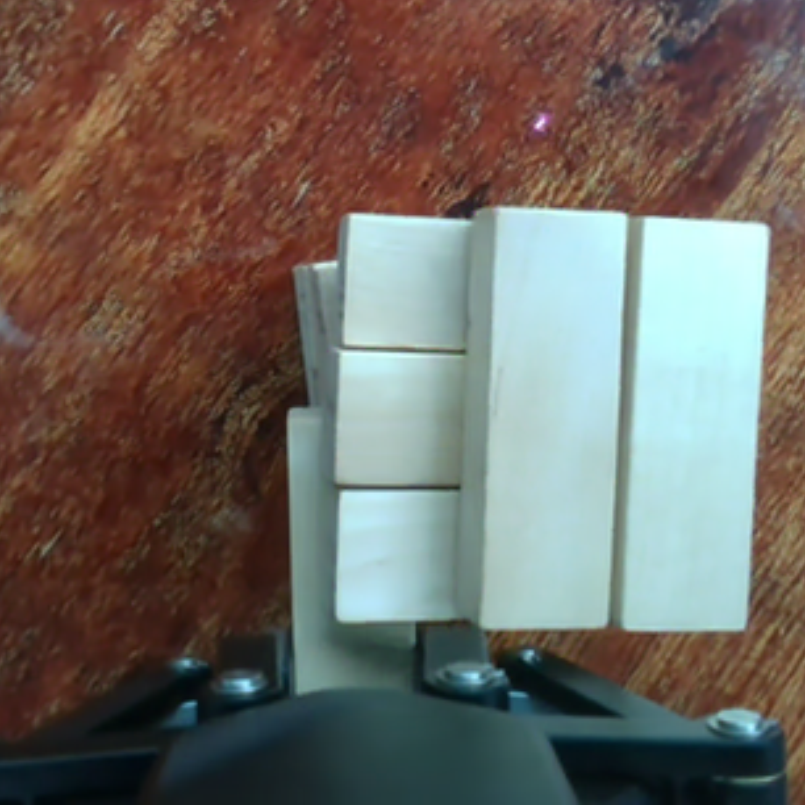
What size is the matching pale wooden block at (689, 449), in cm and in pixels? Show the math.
Real size ≈ 7.5 cm
Edges: (681, 629), (700, 222)
Size in pixels = √((700 - 681)² + (629 - 222)²) = 407 px
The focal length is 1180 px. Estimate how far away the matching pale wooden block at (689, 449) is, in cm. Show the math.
Distance from the camera = focal length · real size / size in pixels = 1180 · 7.5 / 407 = 21.7 cm
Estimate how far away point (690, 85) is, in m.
0.325
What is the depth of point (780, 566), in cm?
33.4
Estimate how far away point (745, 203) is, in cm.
32.9
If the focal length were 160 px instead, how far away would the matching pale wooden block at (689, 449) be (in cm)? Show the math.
Distance from the camera = focal length · real size / size in pixels = 160 · 7.5 / 407 = 2.9 cm
